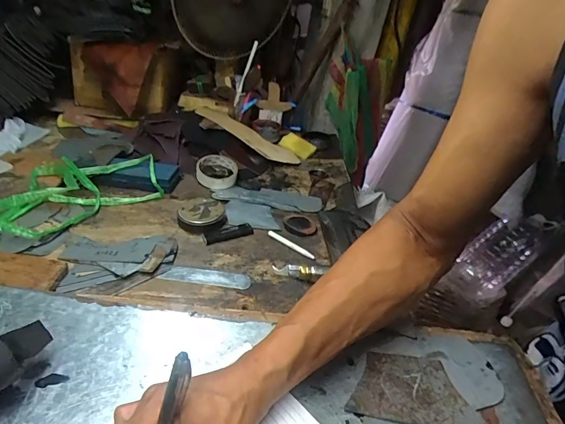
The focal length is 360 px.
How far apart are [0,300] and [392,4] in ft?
3.448

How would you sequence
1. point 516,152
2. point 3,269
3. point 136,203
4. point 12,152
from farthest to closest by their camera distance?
point 12,152, point 136,203, point 3,269, point 516,152

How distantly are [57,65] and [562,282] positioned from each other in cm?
181.6

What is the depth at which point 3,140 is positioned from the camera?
2.421 feet

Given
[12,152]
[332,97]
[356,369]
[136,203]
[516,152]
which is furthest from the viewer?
[332,97]

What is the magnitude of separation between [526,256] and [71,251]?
1.595 meters

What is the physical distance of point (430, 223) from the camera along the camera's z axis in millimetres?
340

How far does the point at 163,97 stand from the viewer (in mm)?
969

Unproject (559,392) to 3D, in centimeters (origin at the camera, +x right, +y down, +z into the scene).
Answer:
(29.3, 19.2, 41.4)

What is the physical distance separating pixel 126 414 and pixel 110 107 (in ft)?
2.905

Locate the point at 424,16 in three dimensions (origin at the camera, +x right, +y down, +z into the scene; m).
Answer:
(0.640, -0.890, 1.722)

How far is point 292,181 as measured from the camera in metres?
0.806

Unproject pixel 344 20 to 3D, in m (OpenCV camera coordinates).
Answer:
(0.155, -0.481, 0.932)

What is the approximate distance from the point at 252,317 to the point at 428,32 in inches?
72.03

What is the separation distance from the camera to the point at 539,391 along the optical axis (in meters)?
0.364

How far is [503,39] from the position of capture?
0.244 metres

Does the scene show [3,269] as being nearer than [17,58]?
Yes

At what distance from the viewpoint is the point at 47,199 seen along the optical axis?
1.896 feet

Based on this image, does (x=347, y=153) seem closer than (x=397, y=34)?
Yes

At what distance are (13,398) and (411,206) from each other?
0.402 m

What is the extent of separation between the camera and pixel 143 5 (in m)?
1.011

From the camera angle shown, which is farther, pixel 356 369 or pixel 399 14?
pixel 399 14

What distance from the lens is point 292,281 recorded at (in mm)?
499
